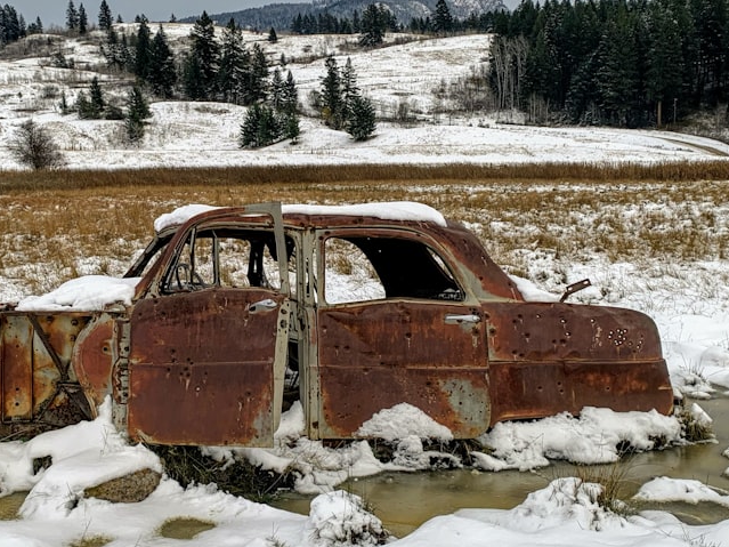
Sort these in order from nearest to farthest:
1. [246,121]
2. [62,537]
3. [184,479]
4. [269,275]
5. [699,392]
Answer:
[62,537]
[184,479]
[699,392]
[269,275]
[246,121]

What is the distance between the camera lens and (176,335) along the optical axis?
13.4 ft

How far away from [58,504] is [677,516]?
3.31m

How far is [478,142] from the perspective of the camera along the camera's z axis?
61.5 meters

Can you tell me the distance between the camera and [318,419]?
14.0ft

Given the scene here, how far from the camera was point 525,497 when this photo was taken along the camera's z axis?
4.23 m

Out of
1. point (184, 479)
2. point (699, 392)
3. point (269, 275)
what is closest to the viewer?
point (184, 479)

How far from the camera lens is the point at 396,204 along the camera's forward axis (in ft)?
16.0

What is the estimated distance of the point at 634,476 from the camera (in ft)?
14.8

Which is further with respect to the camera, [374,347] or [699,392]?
[699,392]

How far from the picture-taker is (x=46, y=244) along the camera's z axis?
12491 millimetres

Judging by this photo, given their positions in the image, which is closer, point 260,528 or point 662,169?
point 260,528

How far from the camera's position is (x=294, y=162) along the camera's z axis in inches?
2041

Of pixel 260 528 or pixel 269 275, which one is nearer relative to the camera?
pixel 260 528

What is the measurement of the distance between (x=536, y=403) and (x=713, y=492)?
1035mm

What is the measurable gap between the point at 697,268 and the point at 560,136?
58312mm

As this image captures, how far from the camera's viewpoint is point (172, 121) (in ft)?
238

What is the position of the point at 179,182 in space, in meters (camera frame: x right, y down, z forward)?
(-9.19, -4.54, 33.99)

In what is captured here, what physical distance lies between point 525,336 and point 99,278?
2.91 m

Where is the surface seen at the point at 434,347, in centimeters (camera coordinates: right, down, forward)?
(42, 45, 442)

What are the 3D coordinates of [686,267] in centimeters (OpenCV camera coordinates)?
(472, -10, 1103)

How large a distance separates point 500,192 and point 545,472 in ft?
61.0

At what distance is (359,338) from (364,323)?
10 centimetres
